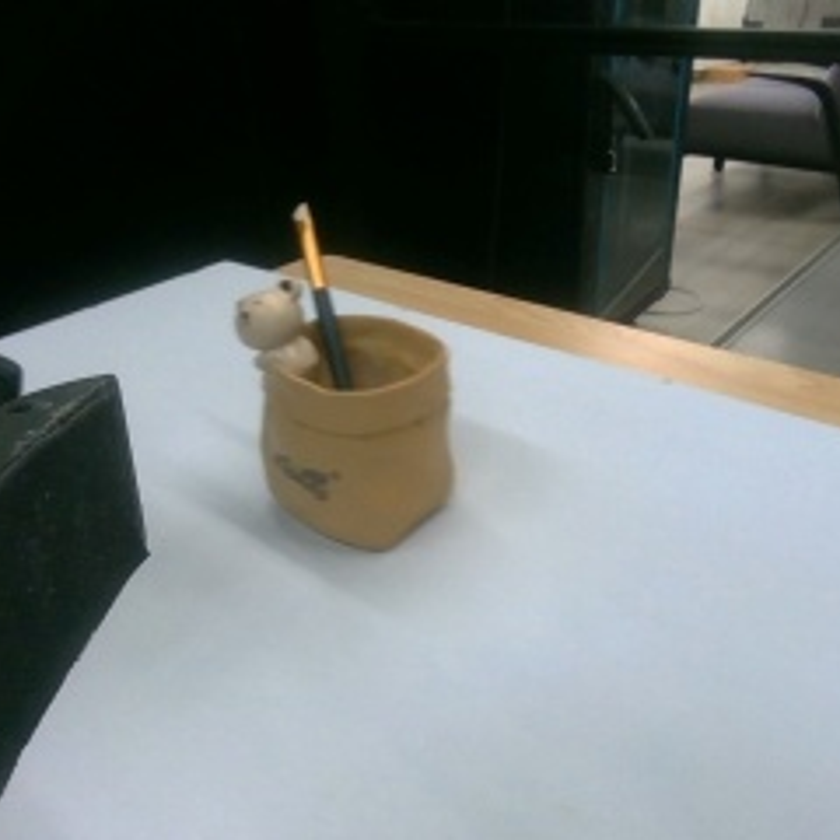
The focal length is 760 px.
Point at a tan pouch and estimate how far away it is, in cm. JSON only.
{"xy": [355, 449], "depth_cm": 29.1}
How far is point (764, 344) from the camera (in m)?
2.066
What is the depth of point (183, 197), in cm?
113.5
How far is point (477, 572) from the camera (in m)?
0.306
